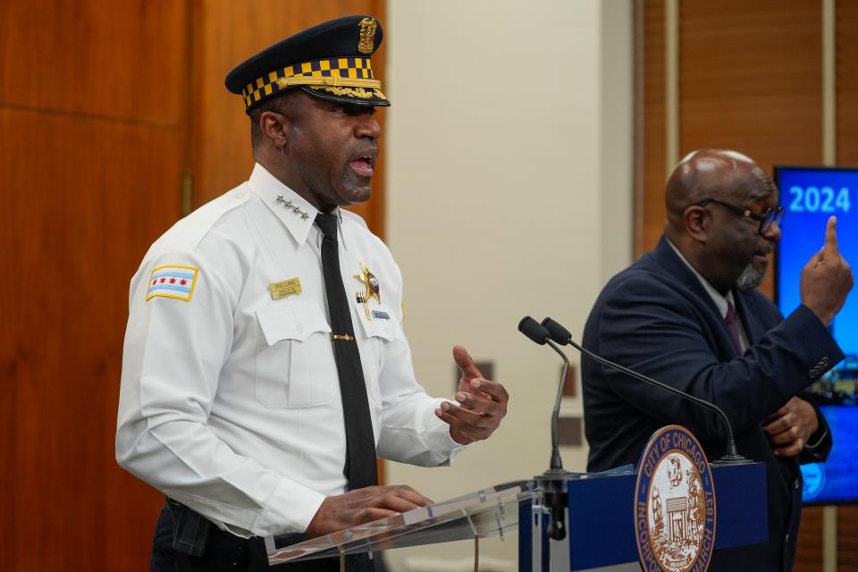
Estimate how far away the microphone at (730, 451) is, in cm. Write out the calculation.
Edges: (550, 318), (749, 461)
Actual span across the line of sight ≈ 38.5 cm
Span in pixels = √((749 - 550)² + (461 - 318)²) = 245 px
Focal length ≈ 4320 px
Depth = focal length · actual span / span in pixels = 4320 · 38.5 / 245 = 678.9 cm
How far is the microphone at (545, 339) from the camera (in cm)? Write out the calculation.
Edges: (529, 316), (561, 472)
Actual span across the line of sight ≈ 25.1 cm
Span in pixels = √((561 - 529)² + (472 - 316)²) = 159 px
Depth = focal length · actual span / span in pixels = 4320 · 25.1 / 159 = 682.0 cm
